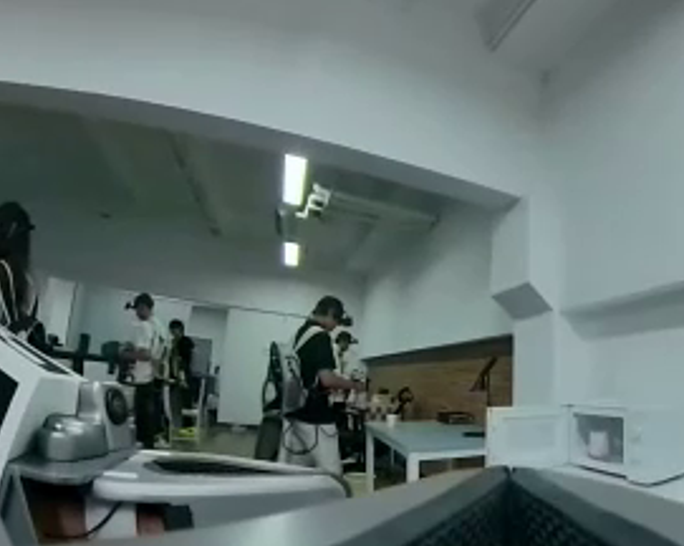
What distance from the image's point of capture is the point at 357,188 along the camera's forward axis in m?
4.651

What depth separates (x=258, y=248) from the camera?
6.800 meters

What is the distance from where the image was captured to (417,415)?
4157 mm

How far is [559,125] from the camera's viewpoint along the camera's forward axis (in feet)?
6.361

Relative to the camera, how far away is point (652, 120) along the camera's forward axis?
1.199 metres

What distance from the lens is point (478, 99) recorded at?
2062mm

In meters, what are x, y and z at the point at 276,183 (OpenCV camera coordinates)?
(-0.862, -1.127, 5.158)

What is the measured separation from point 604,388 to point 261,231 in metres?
5.911

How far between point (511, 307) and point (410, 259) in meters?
2.833

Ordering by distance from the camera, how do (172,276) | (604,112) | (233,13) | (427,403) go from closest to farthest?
1. (604,112)
2. (233,13)
3. (427,403)
4. (172,276)

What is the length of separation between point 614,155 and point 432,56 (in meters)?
1.227

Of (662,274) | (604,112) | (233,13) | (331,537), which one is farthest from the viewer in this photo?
(233,13)

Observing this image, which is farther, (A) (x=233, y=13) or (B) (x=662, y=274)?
(A) (x=233, y=13)

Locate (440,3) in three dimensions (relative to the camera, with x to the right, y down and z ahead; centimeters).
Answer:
(49.1, -177.2, 219.4)

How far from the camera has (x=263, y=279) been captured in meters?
6.722

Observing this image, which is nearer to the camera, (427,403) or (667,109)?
(667,109)

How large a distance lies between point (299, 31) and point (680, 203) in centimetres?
205.1

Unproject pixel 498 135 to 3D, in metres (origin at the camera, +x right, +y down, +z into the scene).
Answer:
(0.851, -0.823, 2.023)

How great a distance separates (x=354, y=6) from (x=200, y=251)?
17.367 feet

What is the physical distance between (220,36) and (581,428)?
8.201 ft

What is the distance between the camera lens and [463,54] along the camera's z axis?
211.8 centimetres

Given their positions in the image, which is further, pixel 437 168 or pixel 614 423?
pixel 437 168

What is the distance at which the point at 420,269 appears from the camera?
14.484 ft
